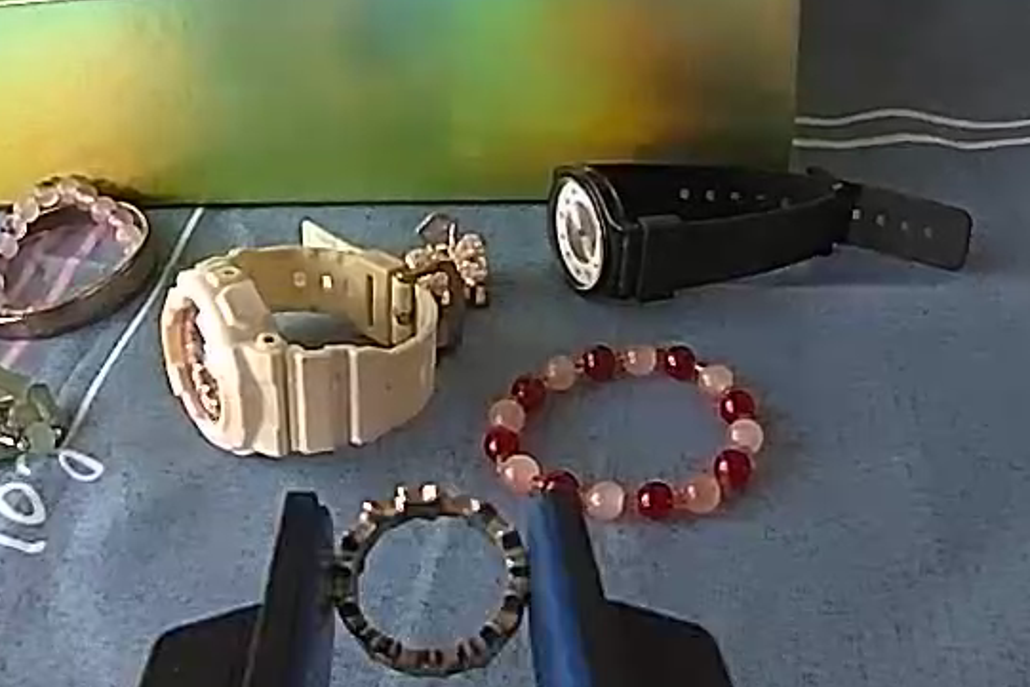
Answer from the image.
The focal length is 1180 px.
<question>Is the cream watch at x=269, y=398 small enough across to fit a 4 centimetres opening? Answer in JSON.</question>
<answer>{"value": false}</answer>
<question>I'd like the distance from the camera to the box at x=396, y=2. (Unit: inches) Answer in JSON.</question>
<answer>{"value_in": 12.1}</answer>
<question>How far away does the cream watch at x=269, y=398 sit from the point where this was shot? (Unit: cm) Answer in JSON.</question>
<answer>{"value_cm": 24.5}</answer>
